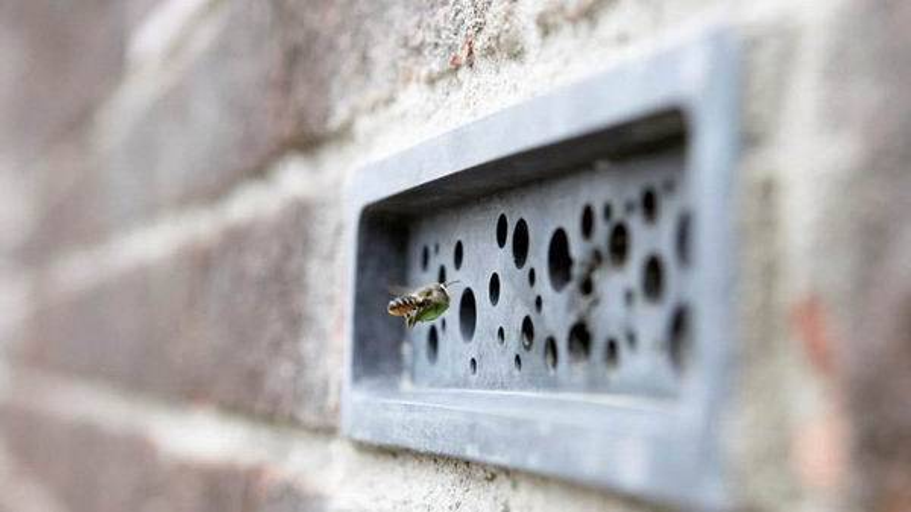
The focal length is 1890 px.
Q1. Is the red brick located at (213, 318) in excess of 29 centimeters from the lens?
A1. yes

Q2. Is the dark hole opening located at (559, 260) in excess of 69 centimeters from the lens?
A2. no

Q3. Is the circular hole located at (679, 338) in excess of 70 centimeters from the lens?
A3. no

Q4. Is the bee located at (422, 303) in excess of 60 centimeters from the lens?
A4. no

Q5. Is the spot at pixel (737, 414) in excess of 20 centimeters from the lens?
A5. yes

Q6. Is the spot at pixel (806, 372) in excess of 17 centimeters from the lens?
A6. yes

